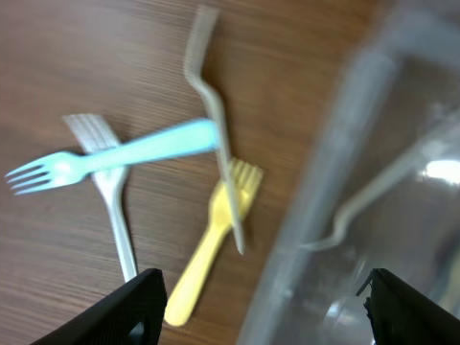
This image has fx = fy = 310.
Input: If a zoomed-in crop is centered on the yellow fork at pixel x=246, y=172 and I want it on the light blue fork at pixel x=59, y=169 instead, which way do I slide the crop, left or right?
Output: left
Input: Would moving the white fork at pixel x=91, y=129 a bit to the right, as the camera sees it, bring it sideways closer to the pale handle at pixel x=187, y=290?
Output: yes
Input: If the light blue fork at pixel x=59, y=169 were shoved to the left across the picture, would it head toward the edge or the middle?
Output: the edge
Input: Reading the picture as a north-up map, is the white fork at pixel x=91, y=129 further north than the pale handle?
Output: yes
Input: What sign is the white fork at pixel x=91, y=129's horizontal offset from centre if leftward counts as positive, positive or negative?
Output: positive
